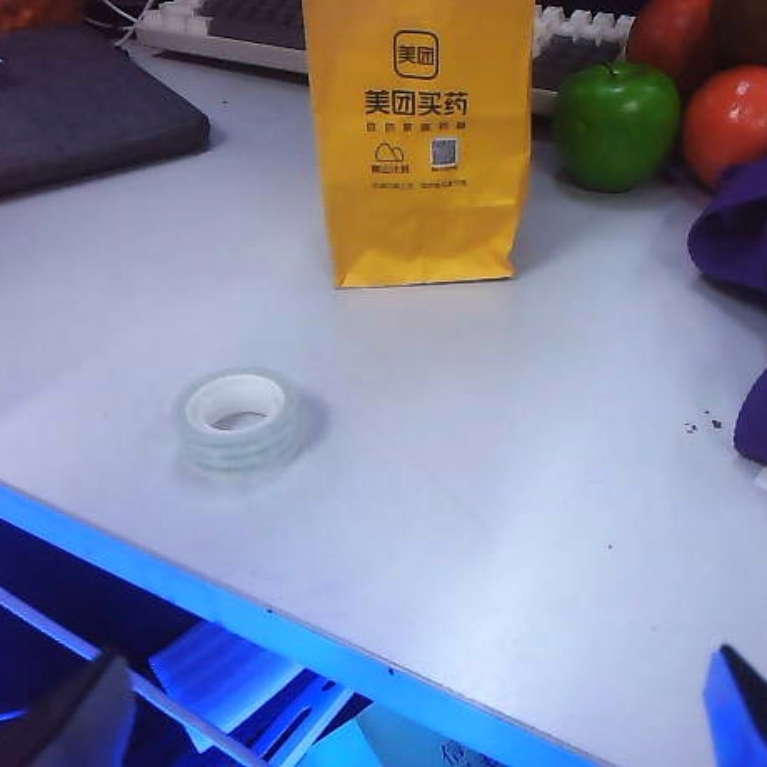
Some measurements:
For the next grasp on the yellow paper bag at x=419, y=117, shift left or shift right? left
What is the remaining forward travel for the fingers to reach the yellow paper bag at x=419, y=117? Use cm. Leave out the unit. 28.7
